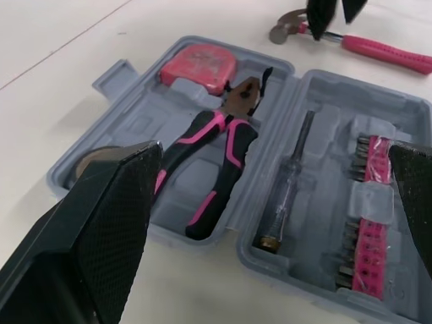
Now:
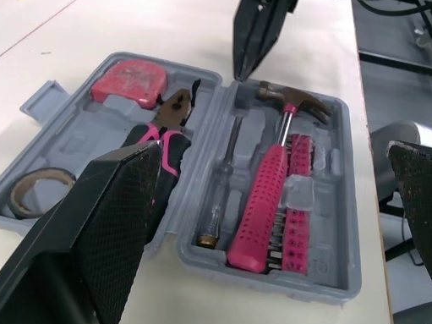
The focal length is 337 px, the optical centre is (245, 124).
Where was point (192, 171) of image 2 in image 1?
[257, 165]
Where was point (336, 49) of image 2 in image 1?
[424, 46]
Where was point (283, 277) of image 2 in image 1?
[354, 299]
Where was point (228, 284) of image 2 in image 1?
[288, 296]
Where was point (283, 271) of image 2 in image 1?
[354, 292]
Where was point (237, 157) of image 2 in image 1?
[306, 155]
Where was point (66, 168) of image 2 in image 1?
hidden
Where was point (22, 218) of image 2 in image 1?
hidden
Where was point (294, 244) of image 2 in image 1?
[368, 262]
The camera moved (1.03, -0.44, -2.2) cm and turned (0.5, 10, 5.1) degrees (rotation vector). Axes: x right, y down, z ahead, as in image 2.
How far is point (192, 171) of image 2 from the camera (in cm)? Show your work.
Match in image 1: (257, 165)
Lens distortion: small
With the camera's turn undone = (257, 165) rotated by (-0.5, -10, -5.1) degrees = (202, 170)
Shift in x = 202 - 192 = 10 px
Pixels from centre = 202 - 245 = -43 px
Depth = (focal length * move right - pixels from centre * move ahead) / shift = (337 * 1.03 - (-43) * (-2.2)) / 10 = (347.11 - 94.6) / 10 = 252.51 / 10 = 25.3 cm
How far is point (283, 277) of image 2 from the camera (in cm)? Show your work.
Match in image 1: (354, 299)
Lens distortion: small
With the camera's turn undone = (354, 299) rotated by (-0.5, -10, -5.1) degrees = (307, 288)
Shift in x = 307 - 283 = 24 px
Pixels from centre = 307 - 245 = 62 px
Depth = (focal length * move right - pixels from centre * move ahead) / shift = (337 * 1.03 - 62 * (-2.2)) / 24 = (347.11 - (-136.4)) / 24 = 483.51 / 24 = 20.1 cm
